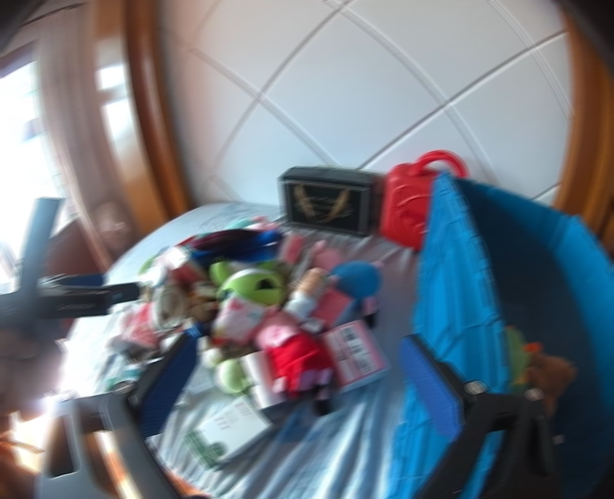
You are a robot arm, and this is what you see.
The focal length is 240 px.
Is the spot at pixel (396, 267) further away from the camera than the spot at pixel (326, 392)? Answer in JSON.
{"result": true}
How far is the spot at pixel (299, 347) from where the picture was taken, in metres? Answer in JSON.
{"result_m": 0.374}
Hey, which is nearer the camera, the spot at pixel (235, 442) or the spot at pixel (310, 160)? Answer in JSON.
{"result": "spot at pixel (235, 442)"}
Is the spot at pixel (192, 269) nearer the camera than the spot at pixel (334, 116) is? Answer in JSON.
{"result": true}
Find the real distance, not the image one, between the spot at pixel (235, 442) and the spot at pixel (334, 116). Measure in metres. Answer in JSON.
{"result_m": 0.862}
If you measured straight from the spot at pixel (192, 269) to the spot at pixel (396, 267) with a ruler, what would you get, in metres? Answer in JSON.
{"result_m": 0.536}
